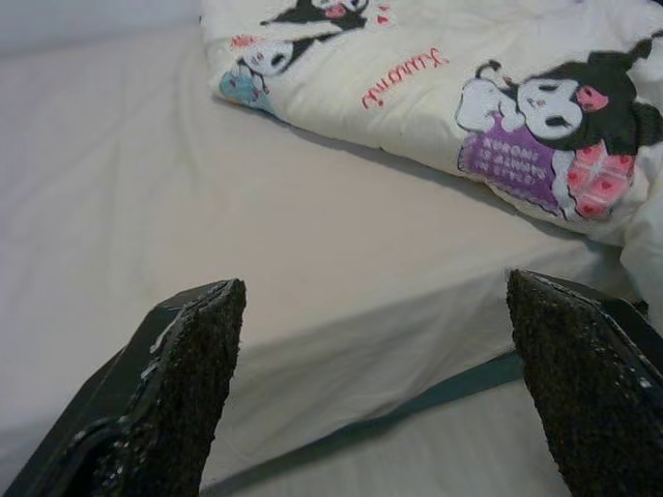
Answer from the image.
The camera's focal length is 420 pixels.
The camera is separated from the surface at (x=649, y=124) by 42.4 centimetres.
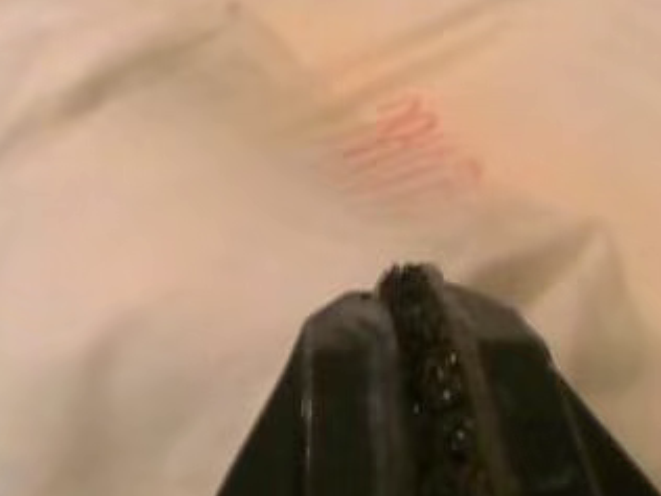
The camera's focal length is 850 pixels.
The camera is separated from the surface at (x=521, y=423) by 7.1 centimetres.
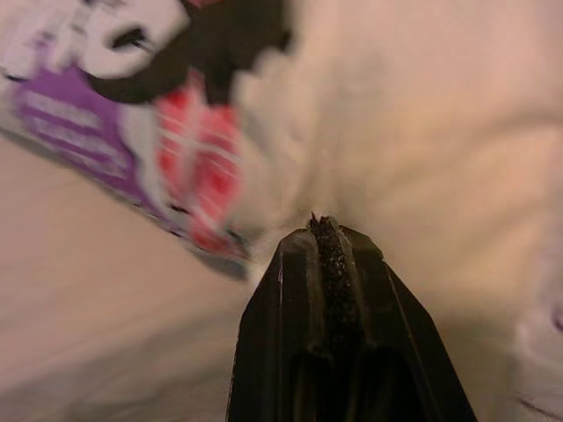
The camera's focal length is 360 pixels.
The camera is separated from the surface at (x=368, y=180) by 10.2 centimetres.
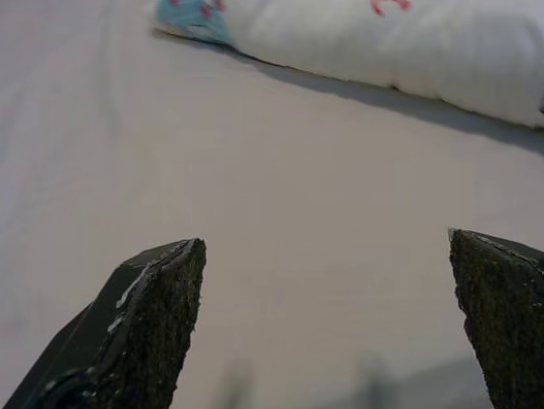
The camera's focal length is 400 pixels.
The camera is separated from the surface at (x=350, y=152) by 33.8 centimetres.
